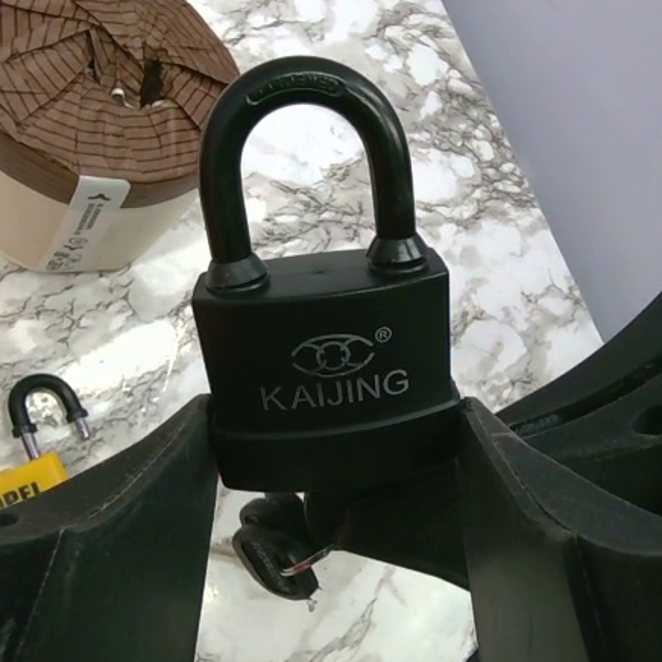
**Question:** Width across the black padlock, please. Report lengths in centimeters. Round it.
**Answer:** 5 cm.

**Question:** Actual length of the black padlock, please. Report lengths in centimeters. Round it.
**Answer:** 9 cm.

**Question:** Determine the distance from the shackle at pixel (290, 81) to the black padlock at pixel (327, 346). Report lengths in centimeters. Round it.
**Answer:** 5 cm.

